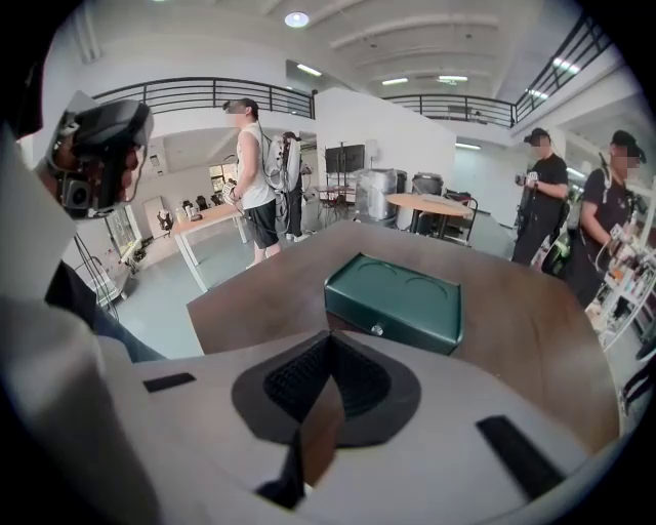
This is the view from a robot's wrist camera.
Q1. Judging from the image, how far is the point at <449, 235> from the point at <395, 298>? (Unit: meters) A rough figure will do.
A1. approx. 2.5 metres

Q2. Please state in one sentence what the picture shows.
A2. The picture shows a gripper's view of a green box-like object on a brown table in a large indoor workspace where several people are standing.

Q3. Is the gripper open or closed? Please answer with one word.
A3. Open

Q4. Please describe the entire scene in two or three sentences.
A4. A wide-angle view shows a spacious, bright indoor room with white walls, ceiling lights and an upper level bordered by dark railings. In the foreground, a green box-like object with a small round knob rests on a brown table, in front of the gripper. Several people wearing caps stand around the room, near other tables and equipment.

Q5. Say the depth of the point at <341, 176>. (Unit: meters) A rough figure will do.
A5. approx. 4.0 metres

